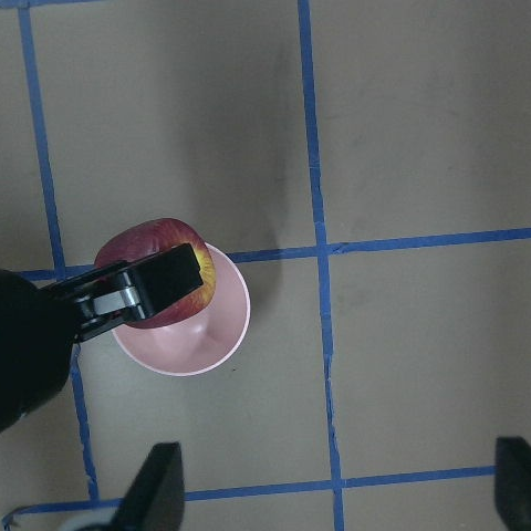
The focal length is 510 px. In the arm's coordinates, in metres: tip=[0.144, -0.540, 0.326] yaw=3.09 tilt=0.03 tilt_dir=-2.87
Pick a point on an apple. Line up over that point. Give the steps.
Apple: pixel (154, 237)
Where the gripper would land: (303, 296)
Gap right in the image ≈ -0.098 m
Gap up in the image ≈ 0.064 m
Image right, in the arm's axes = (cos(yaw), sin(yaw)) = (cos(3.09), sin(3.09)) = (-0.999, 0.052)
Image up, in the arm's axes = (-sin(yaw), cos(yaw)) = (-0.052, -0.999)
Move = gap right × image right + gap up × image up = -0.098 × (-0.999, 0.052) + 0.064 × (-0.052, -0.999) = (0.095, -0.069) m
Target = tip + move = (0.144, -0.540) + (0.095, -0.069) = (0.239, -0.609) m
Length of the move = √(0.095² + (-0.069)²) = 0.117 m
Already lined up (within 0.02 m)? 0.117 ≥ 0.02, so no
